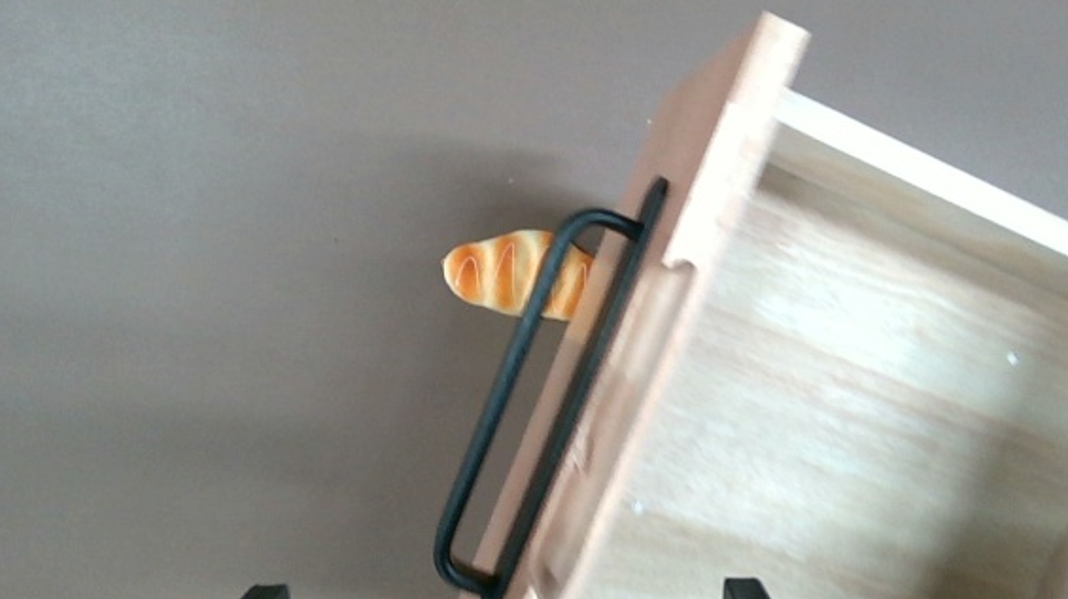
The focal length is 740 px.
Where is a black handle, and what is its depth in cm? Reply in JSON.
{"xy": [482, 582], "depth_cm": 29.5}
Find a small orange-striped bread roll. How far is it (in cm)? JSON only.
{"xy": [490, 274], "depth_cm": 51.5}
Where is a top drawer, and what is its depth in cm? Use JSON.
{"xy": [874, 375], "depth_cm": 37.2}
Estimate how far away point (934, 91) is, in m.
0.572
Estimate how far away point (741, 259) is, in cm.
35.6
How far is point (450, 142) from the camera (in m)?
0.535
